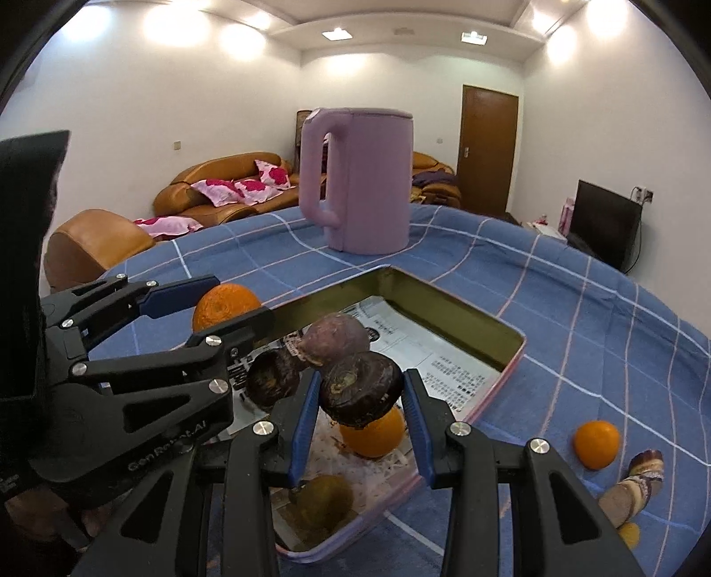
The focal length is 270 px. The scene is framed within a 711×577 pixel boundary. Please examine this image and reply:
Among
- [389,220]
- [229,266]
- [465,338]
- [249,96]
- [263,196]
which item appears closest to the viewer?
[465,338]

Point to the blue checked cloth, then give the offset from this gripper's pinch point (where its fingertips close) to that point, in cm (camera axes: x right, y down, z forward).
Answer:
[577, 319], offset (27.0, -1.9, 12.7)

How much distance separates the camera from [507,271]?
1.098 feet

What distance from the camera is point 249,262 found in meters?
0.35

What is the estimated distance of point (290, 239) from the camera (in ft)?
1.38

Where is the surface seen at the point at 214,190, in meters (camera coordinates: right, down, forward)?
(-1.200, -0.964, 1.911)

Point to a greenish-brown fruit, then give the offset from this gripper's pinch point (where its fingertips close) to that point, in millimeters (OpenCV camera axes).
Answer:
(322,502), offset (-18, 57, -26)

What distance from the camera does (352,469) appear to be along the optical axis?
13.8 cm

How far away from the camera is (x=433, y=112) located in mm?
3246

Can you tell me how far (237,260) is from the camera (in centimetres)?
35.2

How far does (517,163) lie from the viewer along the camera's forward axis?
328.8 centimetres

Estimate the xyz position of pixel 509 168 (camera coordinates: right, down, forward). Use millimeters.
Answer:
(2359, -2131, 3379)

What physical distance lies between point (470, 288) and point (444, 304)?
0.12 meters

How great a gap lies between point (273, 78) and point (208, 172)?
211.3 centimetres

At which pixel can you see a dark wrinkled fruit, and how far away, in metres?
[361,388], 0.108 metres

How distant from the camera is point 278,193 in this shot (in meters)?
2.56

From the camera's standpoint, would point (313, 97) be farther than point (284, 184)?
Yes

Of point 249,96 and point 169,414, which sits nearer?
point 169,414

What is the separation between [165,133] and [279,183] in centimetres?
142.8

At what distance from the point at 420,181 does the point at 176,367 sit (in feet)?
11.55

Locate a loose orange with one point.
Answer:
[595,439]
